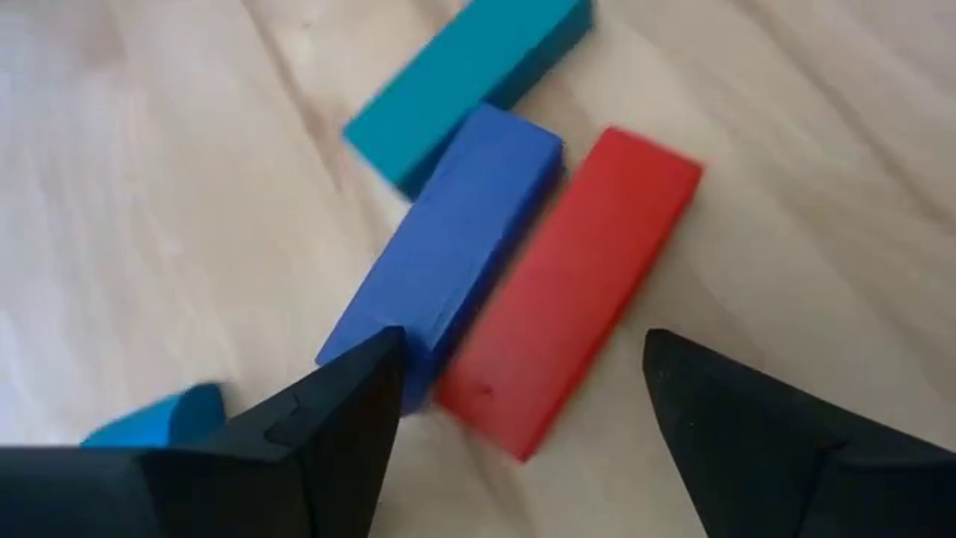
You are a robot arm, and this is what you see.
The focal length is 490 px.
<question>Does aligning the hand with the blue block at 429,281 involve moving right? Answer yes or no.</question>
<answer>No.</answer>
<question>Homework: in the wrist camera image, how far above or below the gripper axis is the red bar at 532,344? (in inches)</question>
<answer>It's 0.3 inches up.</answer>
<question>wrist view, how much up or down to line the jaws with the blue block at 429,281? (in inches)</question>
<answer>Move 0.7 inches up.</answer>
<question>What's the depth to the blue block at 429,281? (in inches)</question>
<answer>Approximately 4.2 inches.</answer>
